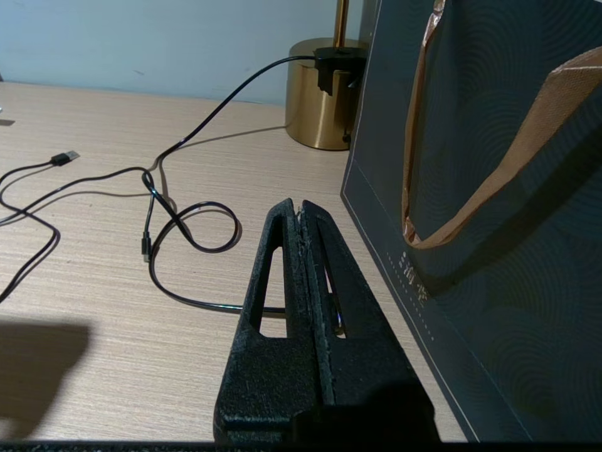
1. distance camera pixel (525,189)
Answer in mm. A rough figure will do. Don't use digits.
Two hundred nineteen millimetres.
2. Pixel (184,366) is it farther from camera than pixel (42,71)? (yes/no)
No.
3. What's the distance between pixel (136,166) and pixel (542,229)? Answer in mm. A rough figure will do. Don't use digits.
Four hundred twenty-eight millimetres.
